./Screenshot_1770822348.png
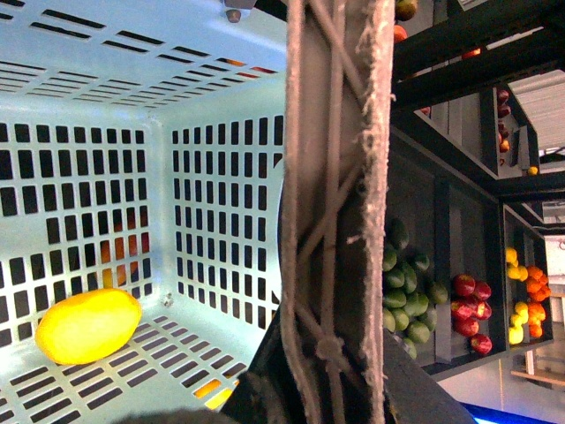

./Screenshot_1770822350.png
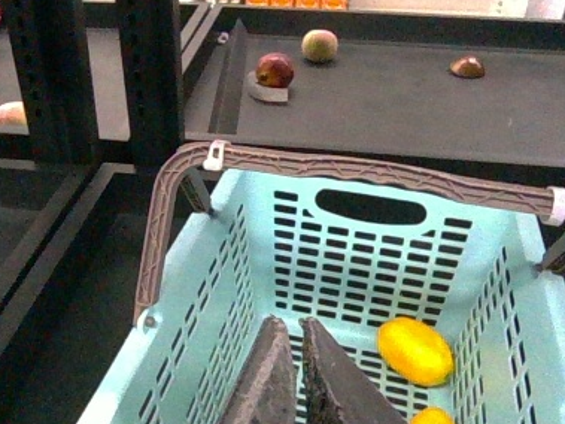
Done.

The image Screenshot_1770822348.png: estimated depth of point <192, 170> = 347 mm
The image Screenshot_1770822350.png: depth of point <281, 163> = 388 mm
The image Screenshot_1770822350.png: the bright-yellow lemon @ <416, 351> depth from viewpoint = 599 mm
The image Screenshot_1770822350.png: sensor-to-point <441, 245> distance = 604 mm
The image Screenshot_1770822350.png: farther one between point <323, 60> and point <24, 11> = Point <323, 60>
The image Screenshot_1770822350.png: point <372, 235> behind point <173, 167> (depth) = 214 mm
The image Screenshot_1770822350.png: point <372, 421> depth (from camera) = 75 mm
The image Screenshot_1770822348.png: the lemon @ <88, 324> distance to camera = 291 mm
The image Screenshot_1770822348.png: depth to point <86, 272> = 328 mm
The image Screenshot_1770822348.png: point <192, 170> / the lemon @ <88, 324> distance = 163 mm
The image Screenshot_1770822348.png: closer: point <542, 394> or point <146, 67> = Point <542, 394>
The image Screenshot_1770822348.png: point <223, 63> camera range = 228 mm
